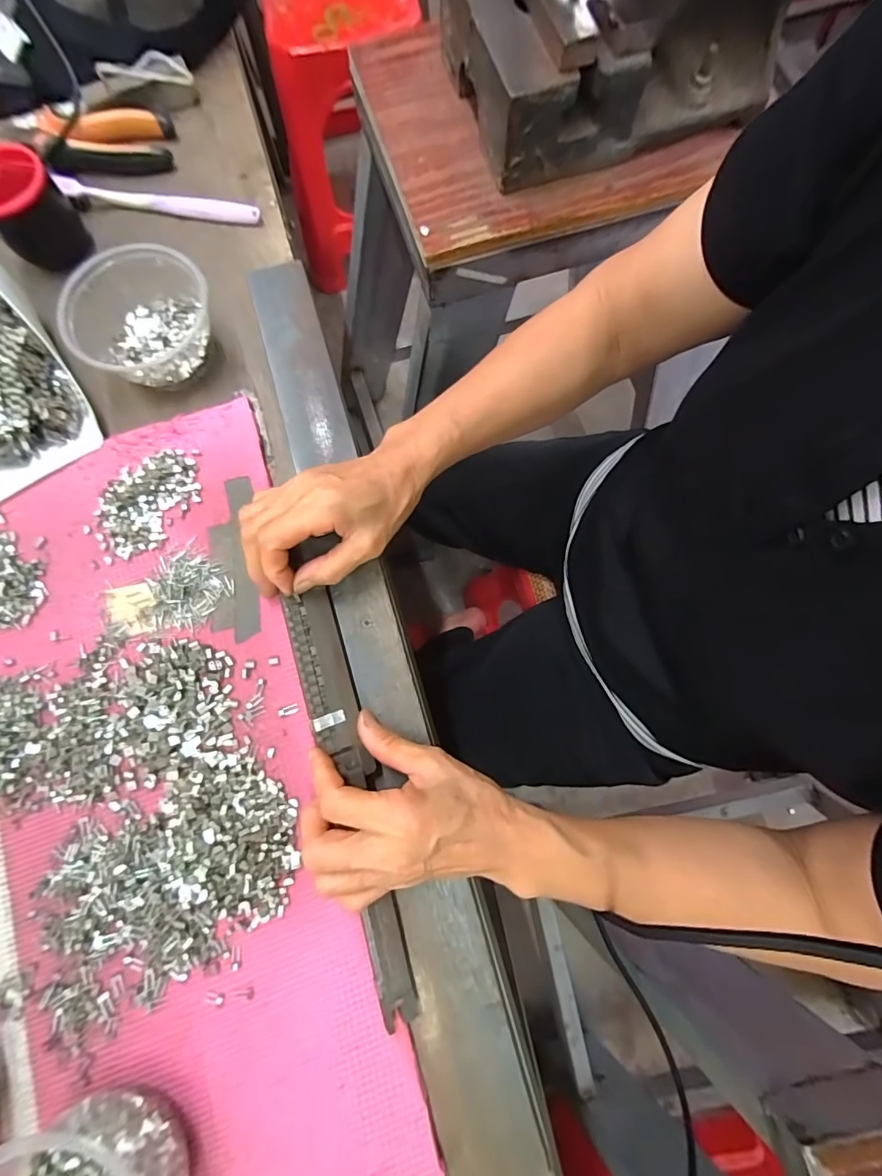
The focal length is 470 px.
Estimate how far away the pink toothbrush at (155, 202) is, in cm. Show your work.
Opposite edges: (57, 187), (261, 218)
True size across the view: about 18.4 cm
Size in the image = sqrt((261 - 57)^2 + (218 - 187)^2) = 206 px
Depth = focal length * true size / size in the image = 470 * 18.4 / 206 = 42.0 cm
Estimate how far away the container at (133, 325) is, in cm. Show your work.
Opposite edges: (55, 316), (209, 316)
True size across the view: about 12.0 cm
Size in the image = 209 - 55 = 154 px
Depth = focal length * true size / size in the image = 470 * 12.0 / 154 = 36.6 cm
